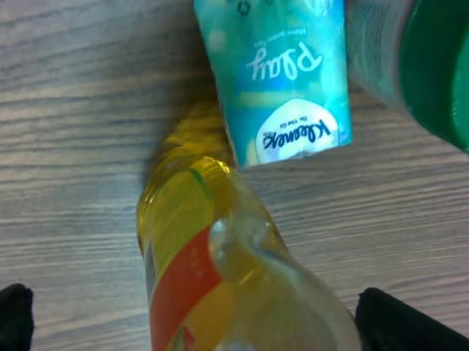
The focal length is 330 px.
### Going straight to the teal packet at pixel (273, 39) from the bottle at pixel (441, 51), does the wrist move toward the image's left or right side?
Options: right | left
left

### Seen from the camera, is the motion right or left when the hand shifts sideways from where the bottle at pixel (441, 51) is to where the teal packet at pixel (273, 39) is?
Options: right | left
left

